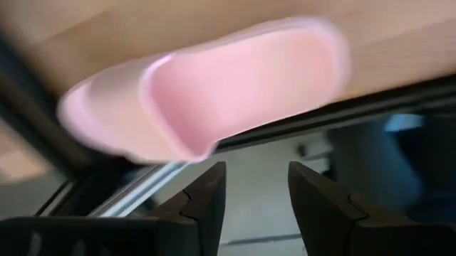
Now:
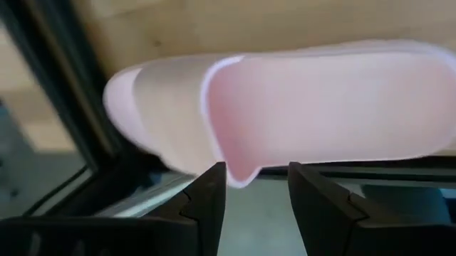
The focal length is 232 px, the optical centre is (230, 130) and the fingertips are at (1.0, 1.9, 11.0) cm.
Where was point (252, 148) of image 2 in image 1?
[202, 128]
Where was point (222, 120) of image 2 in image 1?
[170, 111]
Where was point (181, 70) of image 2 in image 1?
[123, 76]
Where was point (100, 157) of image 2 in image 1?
[74, 170]
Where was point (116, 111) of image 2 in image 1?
[76, 125]
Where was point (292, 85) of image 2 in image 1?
[218, 69]
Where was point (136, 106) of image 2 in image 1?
[94, 118]
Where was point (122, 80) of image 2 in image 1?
[74, 96]
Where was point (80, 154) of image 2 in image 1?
[56, 172]
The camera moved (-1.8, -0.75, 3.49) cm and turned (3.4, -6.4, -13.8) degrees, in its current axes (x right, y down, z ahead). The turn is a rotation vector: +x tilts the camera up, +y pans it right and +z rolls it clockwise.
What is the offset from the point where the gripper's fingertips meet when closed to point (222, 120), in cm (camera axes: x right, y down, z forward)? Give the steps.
Same point in image 1: (170, 111)
Lens distortion: small, but the shift is too small to rely on once the turn is undone
Estimated depth ≈ 19.3 cm
Right of the camera = (x − centre x) × depth / focal length = (222 − 230) × 19.3 / 232 = -0.7 cm
Down from the camera = (y − centre y) × depth / focal length = (120 − 130) × 19.3 / 232 = -0.8 cm
From the fingertips = (right, down, depth) − fingertips = (-0.7, -0.8, 19.3) − (1.0, 1.9, 11.0) = (-1.7, -2.7, 8.3) cm
Would closing now pinch that exact spot? no
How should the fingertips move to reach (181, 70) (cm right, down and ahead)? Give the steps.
Same point in image 1: (123, 76)
Lens distortion: small
With the camera's turn undone = (123, 76) rotated by (-3.4, 6.4, 13.8) degrees = (167, 73)
Parallax in x = 167 − 181 = -14 px
Pixels from centre = 167 − 230 = -63 px
Depth = (focal length × move right − pixels from centre × move ahead) / parallax = (232 × (-1.8) − (-63) × 3.49) / (-14) = (-417.6 − (-219.87)) / (-14) = -197.73 / (-14) = 14.1 cm
Right of the camera = (x − centre x) × depth / focal length = (181 − 230) × 14.1 / 232 = -3.0 cm
Down from the camera = (y − centre y) × depth / focal length = (70 − 130) × 14.1 / 232 = -3.6 cm
From the fingertips = (right, down, depth) − fingertips = (-3.0, -3.6, 14.1) − (1.0, 1.9, 11.0) = (-4.0, -5.5, 3.1) cm
Would closing now pinch that exact spot? no
